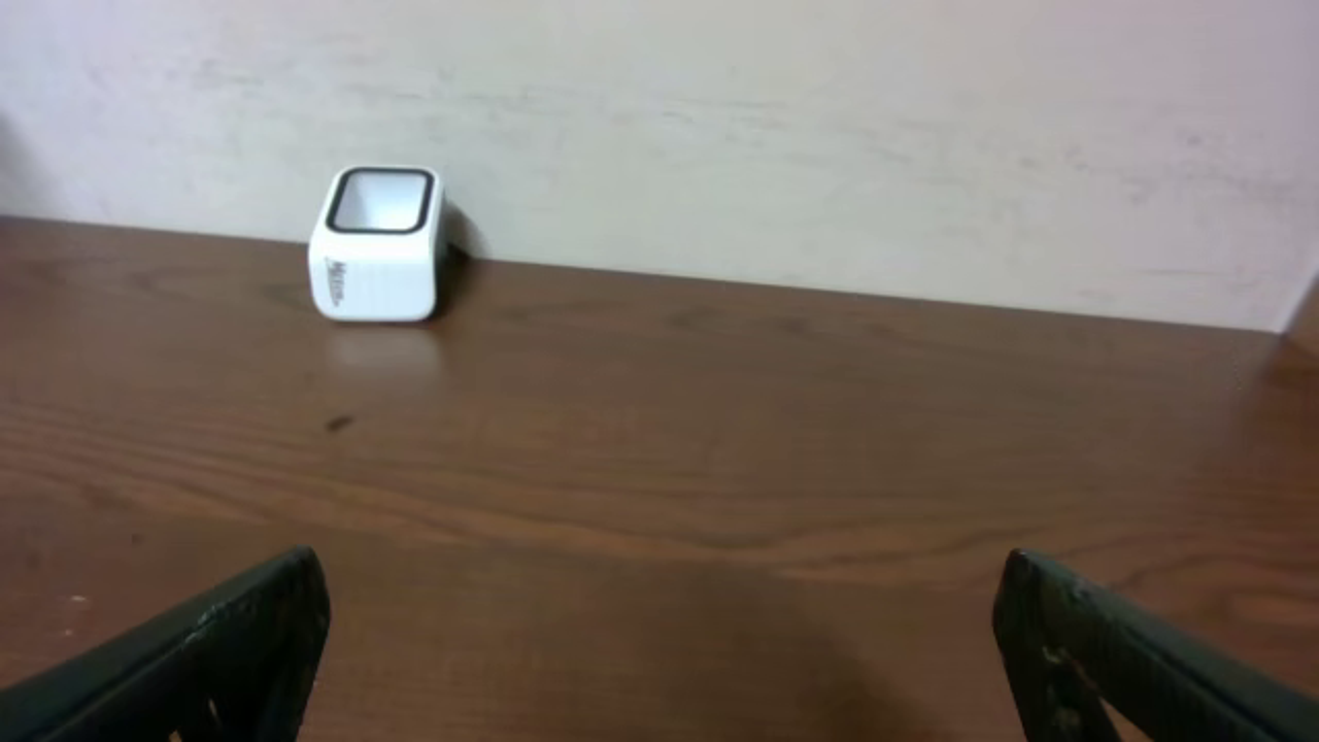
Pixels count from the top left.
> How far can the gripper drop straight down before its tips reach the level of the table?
About 16.6 centimetres.
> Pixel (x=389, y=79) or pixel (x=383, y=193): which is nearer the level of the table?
Pixel (x=383, y=193).
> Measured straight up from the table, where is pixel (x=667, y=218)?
About 5.3 centimetres.
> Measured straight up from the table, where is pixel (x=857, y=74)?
About 18.3 centimetres.
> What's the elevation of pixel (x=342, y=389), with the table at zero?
About 0.0 centimetres.
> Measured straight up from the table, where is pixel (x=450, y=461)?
About 0.0 centimetres.
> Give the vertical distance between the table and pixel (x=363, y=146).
About 9.3 centimetres.
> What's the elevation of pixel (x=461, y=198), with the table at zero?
About 5.5 centimetres.
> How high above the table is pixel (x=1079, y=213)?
About 9.2 centimetres.
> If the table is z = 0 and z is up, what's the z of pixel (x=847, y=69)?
About 18.6 centimetres.
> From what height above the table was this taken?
About 24.5 centimetres.
